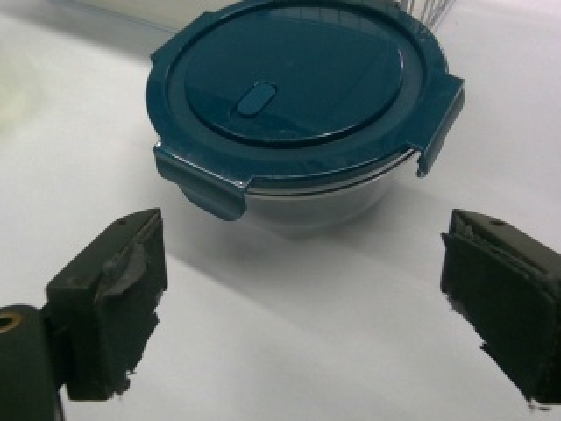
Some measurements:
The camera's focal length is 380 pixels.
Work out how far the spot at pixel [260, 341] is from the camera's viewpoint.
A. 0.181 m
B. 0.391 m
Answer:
A
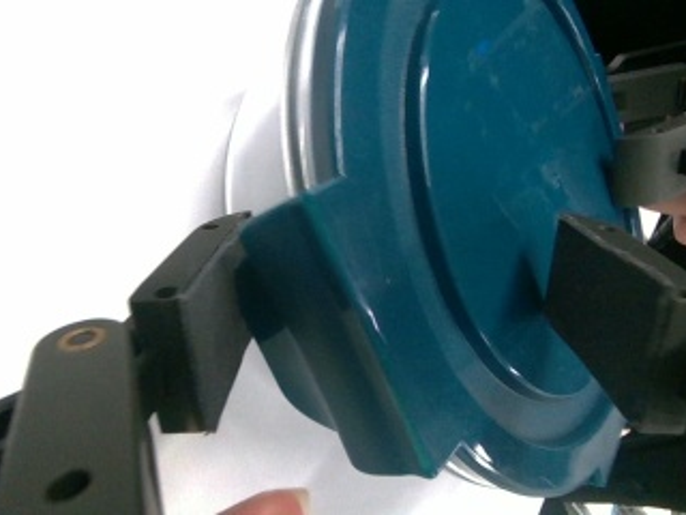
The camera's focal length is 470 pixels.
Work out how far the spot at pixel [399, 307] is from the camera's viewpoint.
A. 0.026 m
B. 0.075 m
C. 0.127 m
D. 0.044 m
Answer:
B
